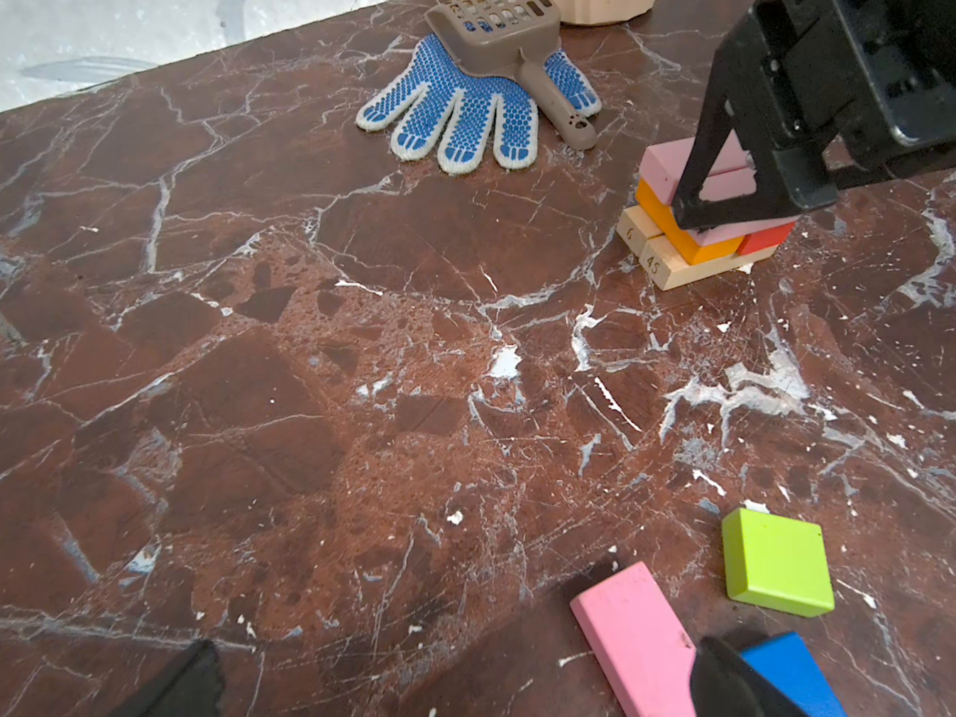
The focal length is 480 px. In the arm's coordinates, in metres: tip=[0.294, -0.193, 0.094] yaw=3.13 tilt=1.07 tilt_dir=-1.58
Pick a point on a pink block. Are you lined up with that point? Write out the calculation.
Pink block: pixel (639, 669)
Going straight down, the gripper lands at: (452, 700)
Error right in the image ≈ 0.063 m
Error up in the image ≈ 0.007 m
Image right, in the arm's axes = (cos(yaw), sin(yaw)) = (cos(3.13), sin(3.13)) = (-1.000, 0.012)
Image up, in the arm's axes = (-sin(yaw), cos(yaw)) = (-0.012, -1.000)
Move = error right * image right + error up * image up = 0.063 * (-1.000, 0.012) + 0.007 * (-0.012, -1.000) = (-0.063, -0.006) m
Goal = tip + move = (0.294, -0.193) + (-0.063, -0.006) = (0.231, -0.199) m
Length of the move = sqrt((-0.063)^2 + (-0.006)^2) = 0.063 m
Lined up (within 0.02 m)? 0.063 >= 0.02, so no
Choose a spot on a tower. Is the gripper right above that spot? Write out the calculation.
Tower: pixel (714, 250)
Going straight down, the gripper lands at: (452, 700)
Error right in the image ≈ 0.138 m
Error up in the image ≈ 0.187 m
Image right, in the arm's axes = (cos(yaw), sin(yaw)) = (cos(3.13), sin(3.13)) = (-1.000, 0.012)
Image up, in the arm's axes = (-sin(yaw), cos(yaw)) = (-0.012, -1.000)
Move = error right * image right + error up * image up = 0.138 * (-1.000, 0.012) + 0.187 * (-0.012, -1.000) = (-0.140, -0.185) m
Goal = tip + move = (0.294, -0.193) + (-0.140, -0.185) = (0.154, -0.378) m
Length of the move = sqrt((-0.140)^2 + (-0.185)^2) = 0.232 m
Lined up (within 0.02 m)? 0.232 >= 0.02, so no
